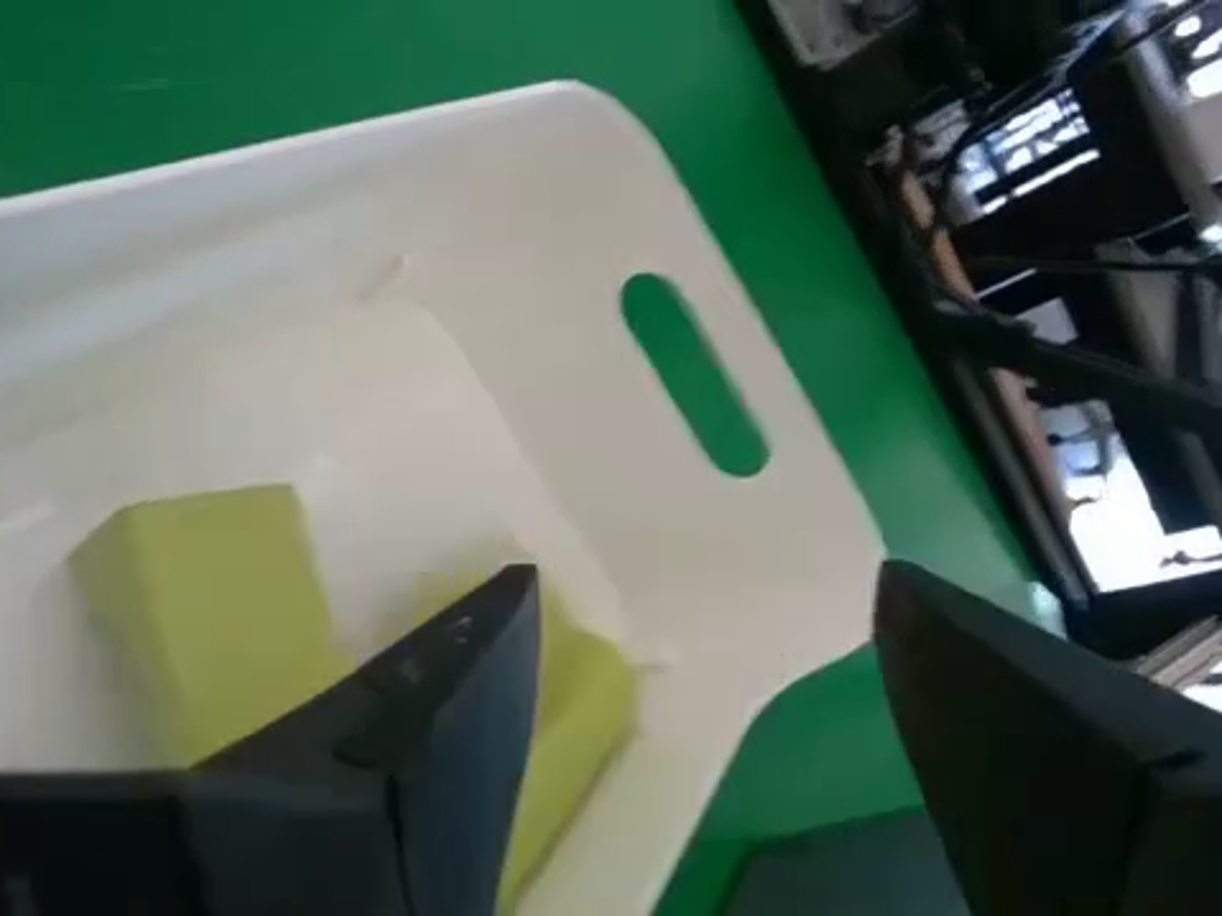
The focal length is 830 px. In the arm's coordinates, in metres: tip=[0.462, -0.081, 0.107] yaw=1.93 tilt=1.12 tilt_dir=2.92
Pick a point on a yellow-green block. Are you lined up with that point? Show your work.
Yellow-green block: pixel (195, 575)
Going straight down, the gripper lands at: (310, 717)
Gap right in the picture ≈ -0.039 m
Gap up in the picture ≈ 0.012 m
Picture right, in the arm's axes = (cos(yaw), sin(yaw)) = (cos(1.93), sin(1.93)) = (-0.352, 0.936)
Picture up, in the arm's axes = (-sin(yaw), cos(yaw)) = (-0.936, -0.352)
Move = gap right × picture right + gap up × picture up = -0.039 × (-0.352, 0.936) + 0.012 × (-0.936, -0.352) = (0.002, -0.041) m
Target = tip + move = (0.462, -0.081) + (0.002, -0.041) = (0.464, -0.122) m
Distance to move = √(0.002² + (-0.041)²) = 0.041 m
Lined up (within 0.02 m)? 0.041 ≥ 0.02, so no
